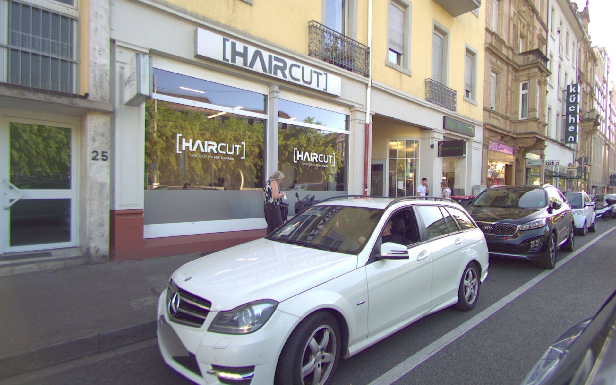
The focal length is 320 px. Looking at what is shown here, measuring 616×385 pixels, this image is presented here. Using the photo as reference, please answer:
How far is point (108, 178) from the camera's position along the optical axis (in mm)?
5328

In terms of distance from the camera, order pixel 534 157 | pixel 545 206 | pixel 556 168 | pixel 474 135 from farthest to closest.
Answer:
pixel 556 168
pixel 534 157
pixel 474 135
pixel 545 206

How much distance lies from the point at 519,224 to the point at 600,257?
2.88m

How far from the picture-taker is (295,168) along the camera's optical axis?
14.1 m

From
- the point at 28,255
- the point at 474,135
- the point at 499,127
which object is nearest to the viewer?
the point at 28,255

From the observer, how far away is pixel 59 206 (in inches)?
220

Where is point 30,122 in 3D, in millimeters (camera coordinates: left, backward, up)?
(4553, -5305, 1064)

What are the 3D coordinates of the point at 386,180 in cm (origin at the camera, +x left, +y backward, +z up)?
(-340, -1308, 31)

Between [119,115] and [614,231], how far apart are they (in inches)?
646

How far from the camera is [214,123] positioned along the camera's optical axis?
471 inches

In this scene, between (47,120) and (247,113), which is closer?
(47,120)

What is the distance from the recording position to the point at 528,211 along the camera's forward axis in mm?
6421

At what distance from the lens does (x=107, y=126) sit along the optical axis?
17.3ft

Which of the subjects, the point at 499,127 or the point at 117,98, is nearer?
the point at 117,98

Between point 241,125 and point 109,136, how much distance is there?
7616 millimetres

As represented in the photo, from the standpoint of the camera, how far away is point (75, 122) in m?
5.72

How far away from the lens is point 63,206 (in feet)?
18.3

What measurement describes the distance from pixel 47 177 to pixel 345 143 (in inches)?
280

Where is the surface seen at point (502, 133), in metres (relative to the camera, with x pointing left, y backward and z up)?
(-10.80, -17.27, 2.89)

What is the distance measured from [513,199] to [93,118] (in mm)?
9276

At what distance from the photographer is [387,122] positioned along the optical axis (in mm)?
13051

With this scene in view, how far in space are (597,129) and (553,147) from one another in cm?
1667

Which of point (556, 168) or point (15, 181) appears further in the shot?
point (556, 168)
